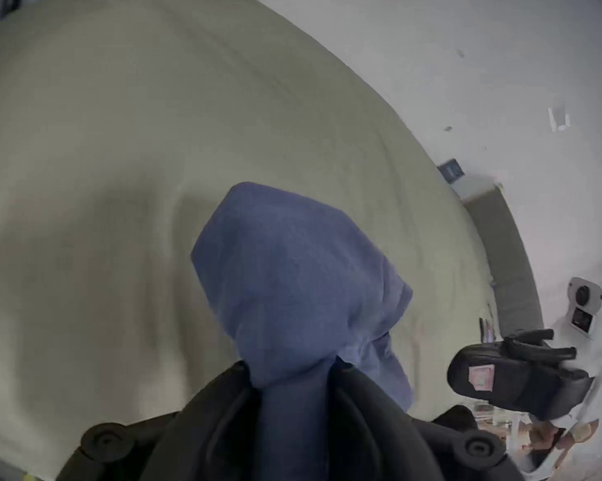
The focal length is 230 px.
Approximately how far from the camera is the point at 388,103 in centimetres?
97.6

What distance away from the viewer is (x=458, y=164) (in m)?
1.206

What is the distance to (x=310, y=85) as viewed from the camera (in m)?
0.356

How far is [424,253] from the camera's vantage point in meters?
0.414

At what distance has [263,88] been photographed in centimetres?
25.4

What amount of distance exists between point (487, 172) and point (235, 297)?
5.771 ft

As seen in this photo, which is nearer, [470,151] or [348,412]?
[348,412]

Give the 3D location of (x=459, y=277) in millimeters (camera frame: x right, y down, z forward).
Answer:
(471, 101, 580)

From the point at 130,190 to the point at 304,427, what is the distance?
15.8 centimetres

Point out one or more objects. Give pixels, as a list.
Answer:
- shirt (299, 266)

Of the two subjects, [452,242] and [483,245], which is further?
[483,245]

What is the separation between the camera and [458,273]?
1.931 ft

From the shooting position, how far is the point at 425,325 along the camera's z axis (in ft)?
1.057

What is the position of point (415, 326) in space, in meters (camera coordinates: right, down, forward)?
(0.167, 0.123, 0.296)

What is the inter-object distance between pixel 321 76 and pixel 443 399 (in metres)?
0.694

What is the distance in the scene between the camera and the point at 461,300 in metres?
0.529

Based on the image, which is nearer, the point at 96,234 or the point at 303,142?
the point at 96,234

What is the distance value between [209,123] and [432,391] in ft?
1.536
